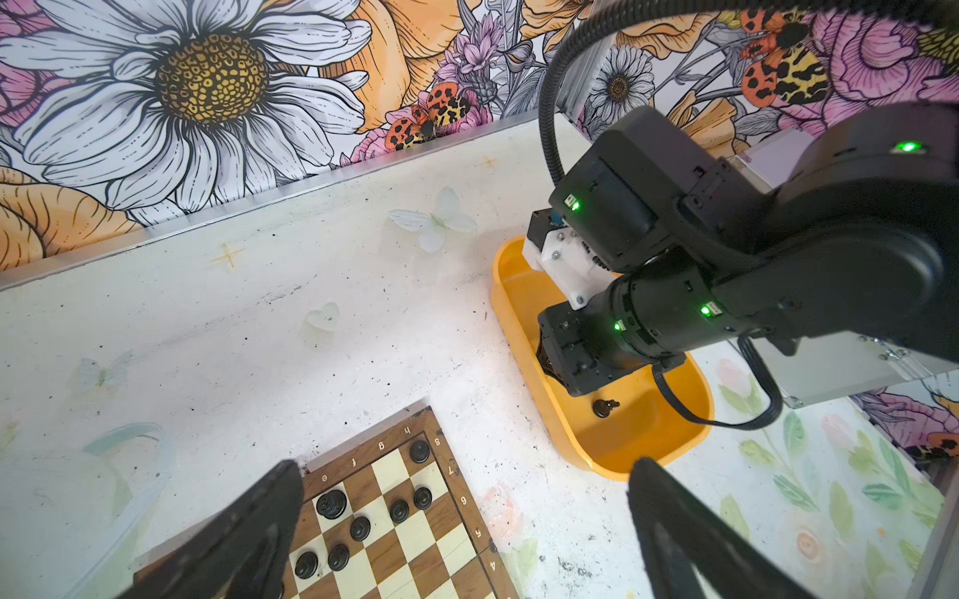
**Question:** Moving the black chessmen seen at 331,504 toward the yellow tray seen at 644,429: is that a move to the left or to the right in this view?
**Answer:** right

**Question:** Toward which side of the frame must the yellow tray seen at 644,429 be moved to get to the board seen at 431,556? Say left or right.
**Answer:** left

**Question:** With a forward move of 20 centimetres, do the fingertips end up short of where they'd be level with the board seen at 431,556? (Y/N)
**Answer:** N

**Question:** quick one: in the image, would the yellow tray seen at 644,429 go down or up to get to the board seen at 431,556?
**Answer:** down

